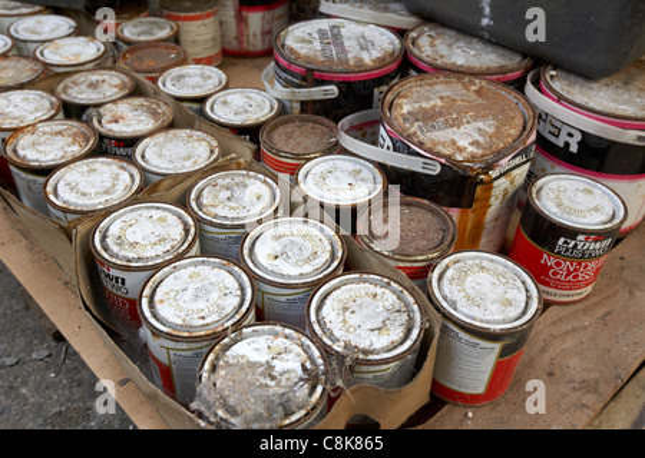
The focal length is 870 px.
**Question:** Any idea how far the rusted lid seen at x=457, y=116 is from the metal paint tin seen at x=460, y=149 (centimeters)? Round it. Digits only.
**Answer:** 6

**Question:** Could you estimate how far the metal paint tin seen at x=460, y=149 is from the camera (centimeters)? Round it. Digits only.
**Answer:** 94

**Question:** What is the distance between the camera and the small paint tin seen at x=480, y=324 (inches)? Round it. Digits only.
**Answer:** 32

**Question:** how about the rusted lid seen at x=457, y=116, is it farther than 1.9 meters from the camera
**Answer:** No

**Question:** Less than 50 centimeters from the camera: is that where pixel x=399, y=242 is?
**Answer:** No

